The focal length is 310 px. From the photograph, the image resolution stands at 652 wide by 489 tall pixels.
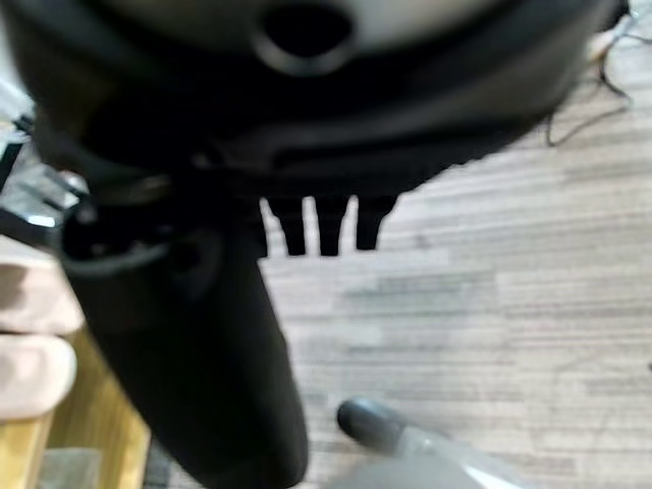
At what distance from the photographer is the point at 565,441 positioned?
0.45 metres

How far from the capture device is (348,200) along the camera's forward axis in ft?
0.34

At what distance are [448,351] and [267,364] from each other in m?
0.52

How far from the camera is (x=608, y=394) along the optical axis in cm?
45.4

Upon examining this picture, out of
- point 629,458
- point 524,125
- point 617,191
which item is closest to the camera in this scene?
point 524,125

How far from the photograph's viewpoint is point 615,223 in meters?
0.54

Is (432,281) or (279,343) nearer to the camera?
(279,343)

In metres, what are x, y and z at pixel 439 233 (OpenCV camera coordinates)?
(0.235, -0.040, 0.624)

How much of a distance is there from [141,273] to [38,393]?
45.4cm

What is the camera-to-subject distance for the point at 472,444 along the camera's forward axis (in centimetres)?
48.2

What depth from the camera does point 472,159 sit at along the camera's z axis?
6.4 cm

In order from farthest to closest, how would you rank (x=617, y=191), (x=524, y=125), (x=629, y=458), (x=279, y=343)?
(x=617, y=191) > (x=629, y=458) > (x=279, y=343) > (x=524, y=125)

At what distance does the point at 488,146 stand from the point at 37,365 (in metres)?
0.52

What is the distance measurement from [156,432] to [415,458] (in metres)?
0.21

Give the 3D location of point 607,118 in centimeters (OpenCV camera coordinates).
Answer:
(57.8, -27.4, 61.9)

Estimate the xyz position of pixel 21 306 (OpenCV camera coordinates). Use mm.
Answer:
(-407, 71, 413)

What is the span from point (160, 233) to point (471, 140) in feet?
0.22

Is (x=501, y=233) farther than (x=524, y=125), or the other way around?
(x=501, y=233)

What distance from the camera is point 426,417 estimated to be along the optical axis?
513 mm

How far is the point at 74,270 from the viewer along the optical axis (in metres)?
0.07

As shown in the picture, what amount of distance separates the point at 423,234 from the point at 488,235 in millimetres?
120

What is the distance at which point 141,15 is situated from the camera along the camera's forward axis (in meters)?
0.04
